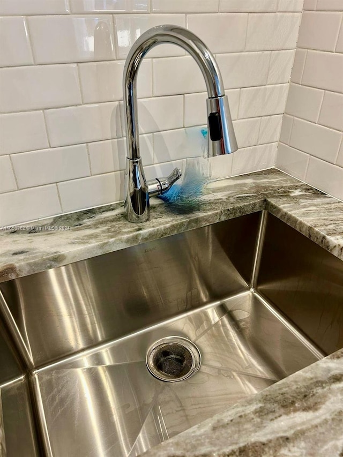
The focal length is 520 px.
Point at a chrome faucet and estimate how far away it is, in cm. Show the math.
Pixel: (214, 115)
Edge pixels: (142, 221), (190, 31)
Span in the image = √((190 - 142)² + (221 - 31)²) = 196 px
Real span ≈ 33.3 cm
Distance from the camera = focal length · real span / span in the image = 520 · 33.3 / 196 = 88.3 cm
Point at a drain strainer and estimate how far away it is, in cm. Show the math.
Pixel: (173, 359)
Edge pixels: (146, 361), (201, 357)
Span in the image = √((201 - 146)² + (361 - 357)²) = 55 px
Real span ≈ 11.5 cm
Distance from the camera = focal length · real span / span in the image = 520 · 11.5 / 55 = 108.7 cm
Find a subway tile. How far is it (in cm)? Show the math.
Pixel: (72, 39)
Edge pixels: (31, 38), (112, 39)
Span in the image = √((112 - 31)² + (39 - 38)²) = 81 px
Real span ≈ 14.8 cm
Distance from the camera = focal length · real span / span in the image = 520 · 14.8 / 81 = 95.0 cm
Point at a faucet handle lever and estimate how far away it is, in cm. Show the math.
Pixel: (163, 183)
Edge pixels: (148, 193), (180, 172)
Span in the image = √((180 - 148)² + (193 - 172)²) = 38 px
Real span ≈ 8.0 cm
Distance from the camera = focal length · real span / span in the image = 520 · 8.0 / 38 = 109.5 cm
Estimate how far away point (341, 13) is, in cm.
104.0
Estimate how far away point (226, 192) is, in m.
1.196
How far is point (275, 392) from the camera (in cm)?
73.8
